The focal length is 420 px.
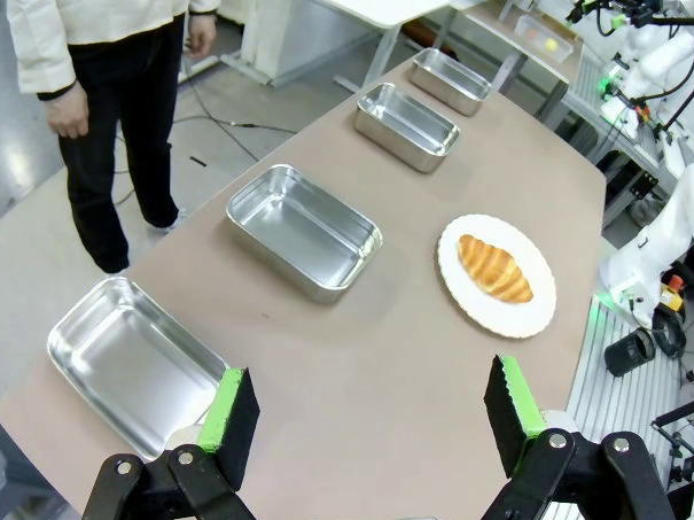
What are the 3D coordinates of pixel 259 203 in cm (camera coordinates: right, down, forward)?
(-12.0, -7.8, 56.3)

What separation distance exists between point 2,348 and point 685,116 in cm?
352.4

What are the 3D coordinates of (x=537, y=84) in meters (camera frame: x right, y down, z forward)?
(1.843, -1.694, 3.490)

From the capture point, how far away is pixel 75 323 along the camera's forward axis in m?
0.375

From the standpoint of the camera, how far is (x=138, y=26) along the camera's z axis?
0.649m

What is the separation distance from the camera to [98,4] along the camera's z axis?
54.2 cm

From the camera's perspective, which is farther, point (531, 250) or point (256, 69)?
point (256, 69)

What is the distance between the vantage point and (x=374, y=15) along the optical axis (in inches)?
42.17

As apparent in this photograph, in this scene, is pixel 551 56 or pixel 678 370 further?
pixel 551 56

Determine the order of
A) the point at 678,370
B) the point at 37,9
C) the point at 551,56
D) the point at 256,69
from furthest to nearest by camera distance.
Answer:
the point at 256,69, the point at 551,56, the point at 678,370, the point at 37,9

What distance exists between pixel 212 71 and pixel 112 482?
7.900 feet

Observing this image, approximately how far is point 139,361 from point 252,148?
1583mm

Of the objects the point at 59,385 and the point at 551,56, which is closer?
the point at 59,385

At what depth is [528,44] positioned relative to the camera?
1.699 metres

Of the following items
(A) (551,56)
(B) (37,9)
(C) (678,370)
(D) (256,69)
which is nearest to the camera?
(B) (37,9)

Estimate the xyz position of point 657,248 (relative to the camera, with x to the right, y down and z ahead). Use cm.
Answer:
(73.6, -2.9, 79.2)

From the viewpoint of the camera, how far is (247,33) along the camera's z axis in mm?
2021

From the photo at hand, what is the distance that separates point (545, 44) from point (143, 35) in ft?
6.329

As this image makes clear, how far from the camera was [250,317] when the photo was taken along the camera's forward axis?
1.590 ft

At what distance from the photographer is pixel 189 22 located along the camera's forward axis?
0.857 meters

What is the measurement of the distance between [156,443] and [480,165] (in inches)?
28.64

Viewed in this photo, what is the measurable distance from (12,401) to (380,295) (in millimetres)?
484

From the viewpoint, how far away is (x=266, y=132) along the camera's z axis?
1.937m
